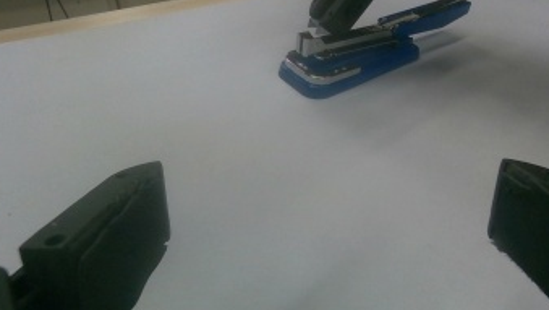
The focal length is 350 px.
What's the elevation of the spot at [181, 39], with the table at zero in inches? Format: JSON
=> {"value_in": 0.0}
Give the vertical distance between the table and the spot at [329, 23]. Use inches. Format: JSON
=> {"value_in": 2.0}
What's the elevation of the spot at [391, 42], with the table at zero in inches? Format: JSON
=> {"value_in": 0.7}
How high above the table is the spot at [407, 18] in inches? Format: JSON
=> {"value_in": 1.2}
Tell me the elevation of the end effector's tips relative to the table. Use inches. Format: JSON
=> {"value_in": 2.9}
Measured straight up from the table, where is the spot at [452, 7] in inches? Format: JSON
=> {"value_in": 1.3}
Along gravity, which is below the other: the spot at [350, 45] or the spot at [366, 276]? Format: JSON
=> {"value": "spot at [366, 276]"}
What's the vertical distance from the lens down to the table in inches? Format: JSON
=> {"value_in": 6.2}
